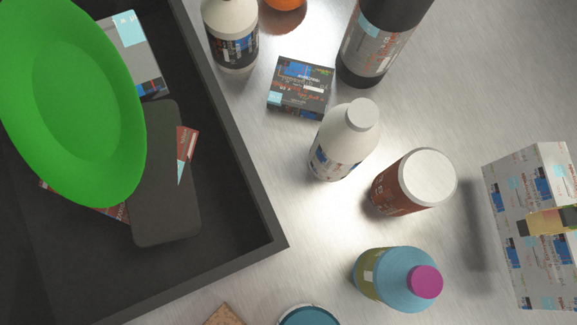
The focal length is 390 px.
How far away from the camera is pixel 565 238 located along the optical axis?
0.397 m

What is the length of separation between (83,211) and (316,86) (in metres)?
0.347

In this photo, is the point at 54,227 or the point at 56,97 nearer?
the point at 56,97

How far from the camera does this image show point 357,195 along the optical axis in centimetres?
53.8

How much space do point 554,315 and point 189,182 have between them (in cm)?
50.0

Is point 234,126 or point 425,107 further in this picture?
point 425,107

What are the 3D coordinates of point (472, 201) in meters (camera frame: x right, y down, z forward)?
(0.255, 0.054, 0.546)

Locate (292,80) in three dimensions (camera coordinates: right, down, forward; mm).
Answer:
(6, -112, 539)

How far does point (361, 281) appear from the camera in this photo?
471 mm

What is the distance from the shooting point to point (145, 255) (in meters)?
0.501

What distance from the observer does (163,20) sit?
577mm

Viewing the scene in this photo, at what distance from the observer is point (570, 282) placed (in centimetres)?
39.4

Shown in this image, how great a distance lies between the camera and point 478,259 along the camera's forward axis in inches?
20.80

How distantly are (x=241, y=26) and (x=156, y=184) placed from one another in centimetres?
20.6

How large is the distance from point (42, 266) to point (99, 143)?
210 mm

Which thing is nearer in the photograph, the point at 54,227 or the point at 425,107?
the point at 54,227

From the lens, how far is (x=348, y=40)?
494 millimetres

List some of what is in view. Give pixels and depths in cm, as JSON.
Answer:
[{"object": "can", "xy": [415, 182], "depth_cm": 42.1}, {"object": "box", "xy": [533, 191], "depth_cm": 43.1}, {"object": "phone", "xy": [159, 186], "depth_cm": 43.3}, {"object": "plate", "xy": [70, 102], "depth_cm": 39.4}]
